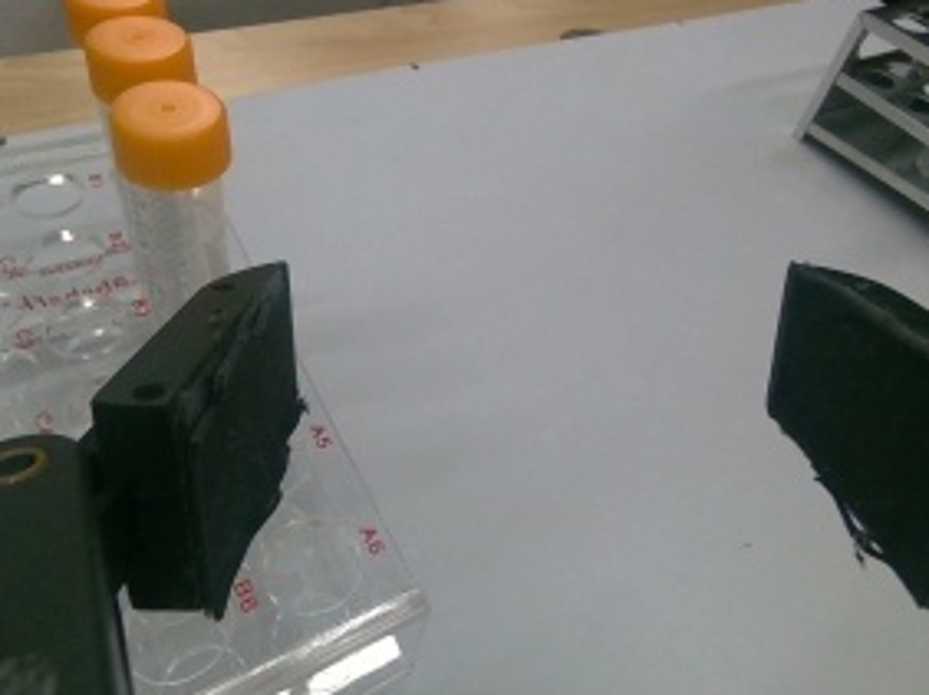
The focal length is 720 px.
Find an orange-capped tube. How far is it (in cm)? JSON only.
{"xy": [166, 120], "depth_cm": 13.1}
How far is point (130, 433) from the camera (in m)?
0.066
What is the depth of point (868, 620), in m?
0.211
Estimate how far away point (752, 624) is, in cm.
20.6
